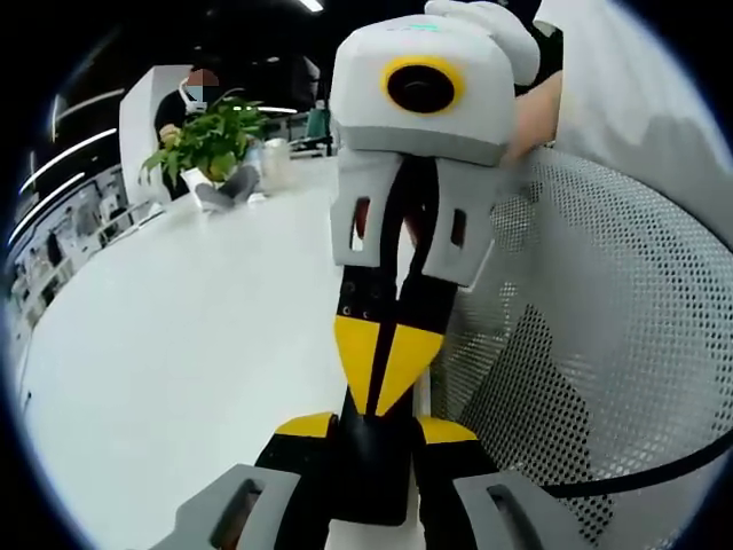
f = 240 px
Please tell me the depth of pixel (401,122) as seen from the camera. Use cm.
Approximately 7.7 cm
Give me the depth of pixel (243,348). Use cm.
Approximately 16.1 cm
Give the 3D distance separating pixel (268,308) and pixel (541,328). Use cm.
Approximately 21.8 cm
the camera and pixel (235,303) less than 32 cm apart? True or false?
True
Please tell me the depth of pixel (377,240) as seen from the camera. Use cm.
Approximately 10.4 cm
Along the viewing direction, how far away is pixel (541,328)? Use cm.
Approximately 13.9 cm
